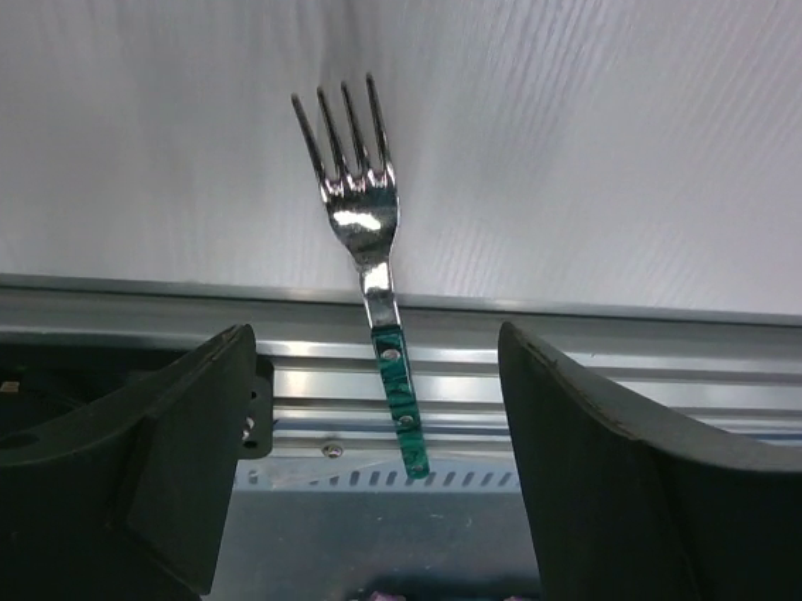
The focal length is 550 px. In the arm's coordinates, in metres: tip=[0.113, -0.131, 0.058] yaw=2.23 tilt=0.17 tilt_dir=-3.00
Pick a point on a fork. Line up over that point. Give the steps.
Fork: at (358, 198)
Going straight down, the gripper lands at: (363, 226)
Error right in the image ~ -0.001 m
Error up in the image ~ 0.011 m
Image right, in the arm's axes = (cos(yaw), sin(yaw)) = (cos(2.23), sin(2.23)) = (-0.612, 0.790)
Image up, in the arm's axes = (-sin(yaw), cos(yaw)) = (-0.790, -0.612)
Move = error right * image right + error up * image up = -0.001 * (-0.612, 0.790) + 0.011 * (-0.790, -0.612) = (-0.008, -0.008) m
Target = tip + move = (0.113, -0.131) + (-0.008, -0.008) = (0.105, -0.139) m
Length of the move = sqrt((-0.008)**2 + (-0.008)**2) = 0.011 m
Lined up before the move (within 0.02 m)? 0.011 < 0.02, so yes
